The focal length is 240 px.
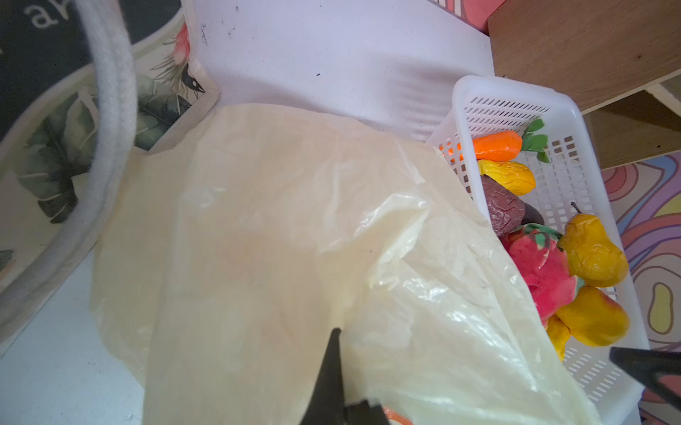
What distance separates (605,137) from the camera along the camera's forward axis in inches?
21.31

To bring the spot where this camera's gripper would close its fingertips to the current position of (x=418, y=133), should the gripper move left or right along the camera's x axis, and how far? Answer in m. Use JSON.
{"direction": "right", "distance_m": 0.110}

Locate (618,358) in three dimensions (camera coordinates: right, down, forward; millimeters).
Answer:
(295, 151, 255)

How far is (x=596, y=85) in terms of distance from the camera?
326 mm

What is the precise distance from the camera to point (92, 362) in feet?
0.553

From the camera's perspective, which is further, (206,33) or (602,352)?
(602,352)

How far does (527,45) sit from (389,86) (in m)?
0.285

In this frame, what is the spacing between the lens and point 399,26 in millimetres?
374

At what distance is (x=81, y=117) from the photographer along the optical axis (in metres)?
0.143

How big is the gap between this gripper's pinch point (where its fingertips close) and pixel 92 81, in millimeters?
190

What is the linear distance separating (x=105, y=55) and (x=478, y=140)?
36.9cm

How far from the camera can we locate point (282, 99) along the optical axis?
10.46 inches

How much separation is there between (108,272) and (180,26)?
17.3cm

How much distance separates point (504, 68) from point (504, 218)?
1.101 feet

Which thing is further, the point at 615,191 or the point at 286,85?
the point at 615,191

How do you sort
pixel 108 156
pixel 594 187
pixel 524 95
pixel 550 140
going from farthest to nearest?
pixel 550 140 → pixel 594 187 → pixel 524 95 → pixel 108 156

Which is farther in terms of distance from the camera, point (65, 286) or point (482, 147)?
point (482, 147)

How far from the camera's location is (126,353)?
0.570 feet

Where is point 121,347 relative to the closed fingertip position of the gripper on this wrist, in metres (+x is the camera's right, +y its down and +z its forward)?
(-0.161, 0.044, 0.079)

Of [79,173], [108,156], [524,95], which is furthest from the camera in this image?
[524,95]

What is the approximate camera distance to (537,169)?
0.377 metres

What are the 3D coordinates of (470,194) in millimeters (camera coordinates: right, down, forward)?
(122, -13, 227)

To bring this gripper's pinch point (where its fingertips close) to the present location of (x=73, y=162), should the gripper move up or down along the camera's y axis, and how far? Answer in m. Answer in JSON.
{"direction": "up", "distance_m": 0.079}

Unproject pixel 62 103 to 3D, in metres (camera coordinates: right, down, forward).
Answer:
(-0.153, -0.054, 0.130)

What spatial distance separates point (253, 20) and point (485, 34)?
0.477 metres

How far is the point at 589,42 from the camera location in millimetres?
337

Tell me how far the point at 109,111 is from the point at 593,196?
1.634 feet
